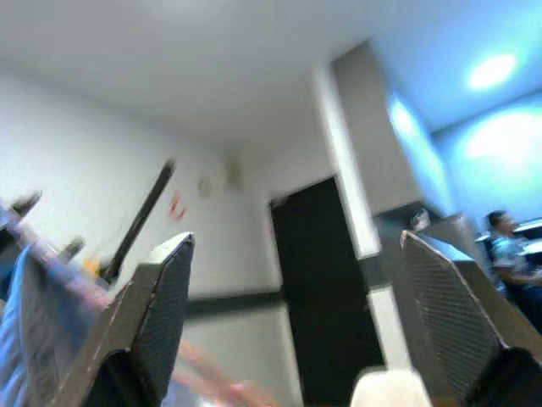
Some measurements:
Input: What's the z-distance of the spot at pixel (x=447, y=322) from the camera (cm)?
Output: 8.6 centimeters
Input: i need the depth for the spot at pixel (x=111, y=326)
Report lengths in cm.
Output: 7.1 centimeters
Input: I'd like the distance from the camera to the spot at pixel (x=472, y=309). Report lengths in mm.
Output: 75 millimeters
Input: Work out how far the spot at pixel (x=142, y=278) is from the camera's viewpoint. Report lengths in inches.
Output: 3.3 inches
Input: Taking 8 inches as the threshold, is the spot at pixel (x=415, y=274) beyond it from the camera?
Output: no
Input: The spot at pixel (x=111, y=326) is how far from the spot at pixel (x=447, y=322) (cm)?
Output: 7.9 centimeters
